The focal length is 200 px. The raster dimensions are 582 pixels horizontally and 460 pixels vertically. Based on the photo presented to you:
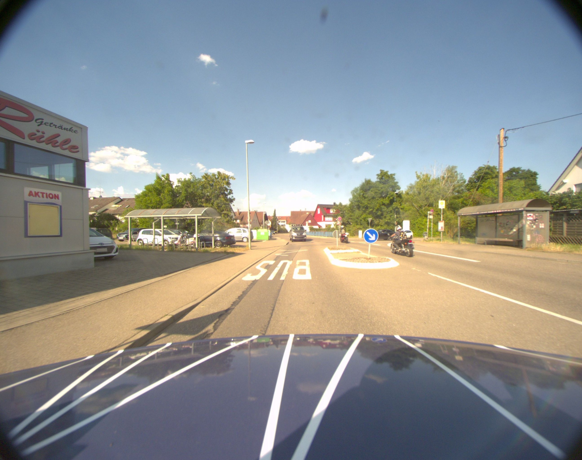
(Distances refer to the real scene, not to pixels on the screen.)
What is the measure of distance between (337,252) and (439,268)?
5.65m

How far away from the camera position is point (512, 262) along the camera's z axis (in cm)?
896

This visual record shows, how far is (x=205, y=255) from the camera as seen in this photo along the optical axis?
1251 centimetres

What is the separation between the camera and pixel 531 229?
11.0m

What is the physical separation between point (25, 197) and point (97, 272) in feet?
9.06

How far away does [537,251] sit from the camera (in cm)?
1061

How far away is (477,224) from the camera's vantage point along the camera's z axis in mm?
14857

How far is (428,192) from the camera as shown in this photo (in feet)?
140

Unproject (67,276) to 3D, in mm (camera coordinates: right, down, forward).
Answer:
(-6807, 1339, 6195)

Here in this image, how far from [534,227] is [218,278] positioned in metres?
16.2

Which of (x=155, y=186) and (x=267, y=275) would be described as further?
(x=155, y=186)

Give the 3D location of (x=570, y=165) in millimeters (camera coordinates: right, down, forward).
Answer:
(30458, -7284, 22381)

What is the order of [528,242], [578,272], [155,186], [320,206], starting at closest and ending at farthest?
[578,272], [528,242], [155,186], [320,206]

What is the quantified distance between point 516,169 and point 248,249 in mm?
99705

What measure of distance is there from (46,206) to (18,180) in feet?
2.62

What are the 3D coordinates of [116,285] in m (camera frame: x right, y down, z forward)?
(-5.05, 1.52, 5.89)

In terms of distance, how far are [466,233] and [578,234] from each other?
35.7ft

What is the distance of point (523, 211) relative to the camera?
35.8 feet

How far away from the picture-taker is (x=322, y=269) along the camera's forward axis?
8.50 meters

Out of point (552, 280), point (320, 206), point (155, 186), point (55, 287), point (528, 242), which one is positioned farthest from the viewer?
point (320, 206)

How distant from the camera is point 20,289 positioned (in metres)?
4.92

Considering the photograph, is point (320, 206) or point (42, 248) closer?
point (42, 248)

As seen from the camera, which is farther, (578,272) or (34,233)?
(578,272)
